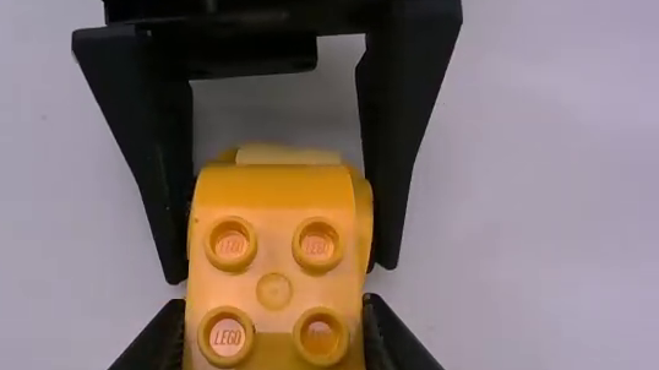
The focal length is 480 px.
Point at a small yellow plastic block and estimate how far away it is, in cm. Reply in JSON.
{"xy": [282, 218], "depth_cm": 9.3}
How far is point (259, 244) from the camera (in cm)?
9.0
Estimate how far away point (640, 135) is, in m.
0.203
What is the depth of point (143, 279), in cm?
16.4
